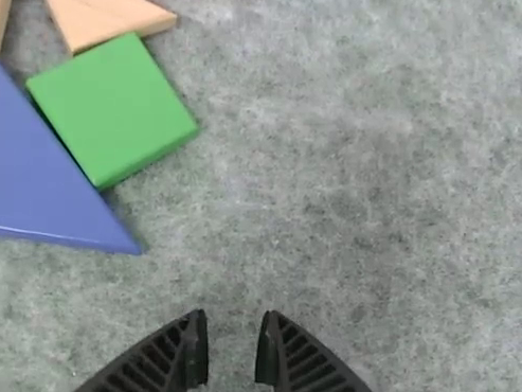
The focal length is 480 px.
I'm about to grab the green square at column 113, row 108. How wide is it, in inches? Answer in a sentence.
The width of the green square at column 113, row 108 is 1.4 in.
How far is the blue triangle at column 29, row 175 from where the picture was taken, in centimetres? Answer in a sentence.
In camera coordinates, the blue triangle at column 29, row 175 has a depth of 12.8 cm.
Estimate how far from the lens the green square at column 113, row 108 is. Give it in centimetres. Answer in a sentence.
The green square at column 113, row 108 sits 13.7 cm from the camera.
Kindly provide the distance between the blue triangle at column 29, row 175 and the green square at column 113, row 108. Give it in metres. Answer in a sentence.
The actual distance between the blue triangle at column 29, row 175 and the green square at column 113, row 108 is close to 0.030 m.
